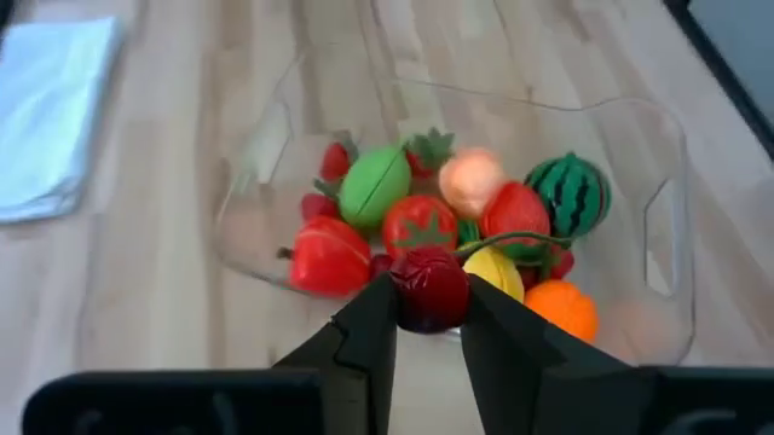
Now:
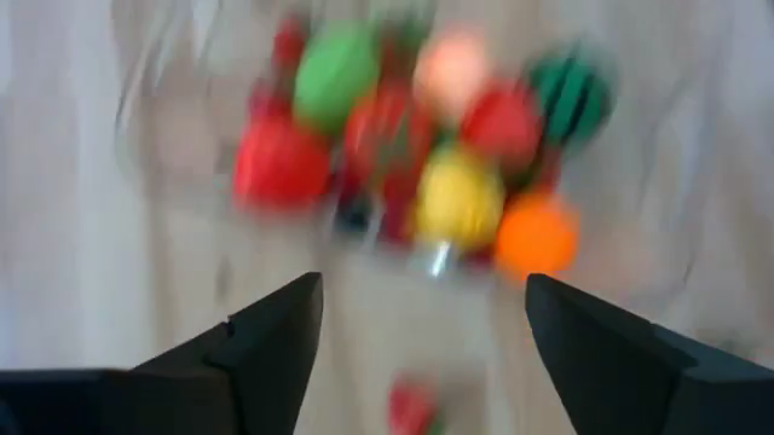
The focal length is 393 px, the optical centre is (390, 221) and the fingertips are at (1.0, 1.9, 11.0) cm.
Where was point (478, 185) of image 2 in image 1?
[501, 267]
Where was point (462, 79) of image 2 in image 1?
[480, 183]
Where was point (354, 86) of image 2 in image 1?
[389, 193]
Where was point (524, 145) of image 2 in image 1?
[538, 232]
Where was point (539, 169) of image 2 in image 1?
[554, 254]
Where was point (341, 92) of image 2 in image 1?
[378, 198]
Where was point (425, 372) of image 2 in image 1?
out of view
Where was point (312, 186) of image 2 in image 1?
[357, 272]
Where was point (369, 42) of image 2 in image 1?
[400, 161]
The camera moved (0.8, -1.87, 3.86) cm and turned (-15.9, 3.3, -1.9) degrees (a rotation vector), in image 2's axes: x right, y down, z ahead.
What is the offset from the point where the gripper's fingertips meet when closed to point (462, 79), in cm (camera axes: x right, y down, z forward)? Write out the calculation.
In image 1: (480, 183)
Lens distortion: small
With the camera's turn undone = (480, 183) rotated by (15.9, -3.3, 1.9) degrees = (465, 71)
Shift in y = 71 - 79 = -8 px, too small to triangulate
Estimated depth: about 24.0 cm
Right of the camera = (x - centre x) * depth / focal length = (462 - 390) * 24.0 / 393 = 4.4 cm
Down from the camera = (y - centre y) * depth / focal length = (79 - 221) * 24.0 / 393 = -8.7 cm
From the fingertips = (right, down, depth) - fingertips = (4.4, -8.7, 24.0) - (1.0, 1.9, 11.0) = (3.4, -10.6, 13.0) cm
Between the fingers? no
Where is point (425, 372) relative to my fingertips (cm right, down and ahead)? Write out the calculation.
In image 1: out of view, so can't triangulate
Estimated depth: about 25.3 cm
Right of the camera = (x - centre x) * depth / focal length = (425 - 390) * 25.3 / 393 = 2.3 cm
Down from the camera = (y - centre y) * depth / focal length = (372 - 221) * 25.3 / 393 = 9.7 cm
From the fingertips = (right, down, depth) - fingertips = (2.3, 9.7, 25.3) - (1.0, 1.9, 11.0) = (1.3, 7.8, 14.3) cm
Between the fingers? no
